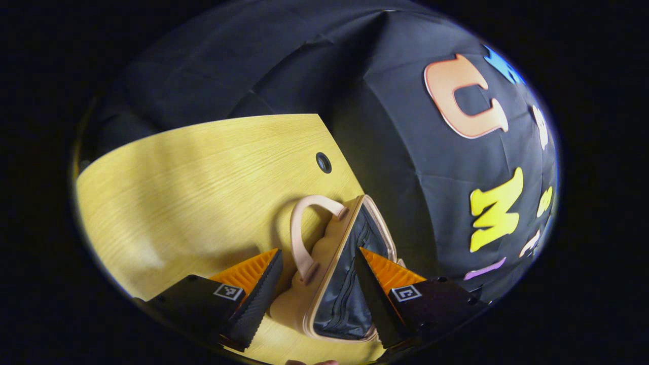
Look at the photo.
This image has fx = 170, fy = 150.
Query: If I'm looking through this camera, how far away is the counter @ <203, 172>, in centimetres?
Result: 13 centimetres
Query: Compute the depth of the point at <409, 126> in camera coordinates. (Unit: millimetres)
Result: 311 millimetres
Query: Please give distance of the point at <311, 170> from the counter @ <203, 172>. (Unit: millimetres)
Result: 184 millimetres
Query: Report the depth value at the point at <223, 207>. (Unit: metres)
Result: 0.14 metres
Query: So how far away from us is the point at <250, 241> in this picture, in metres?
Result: 0.15 metres
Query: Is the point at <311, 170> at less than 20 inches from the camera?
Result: Yep
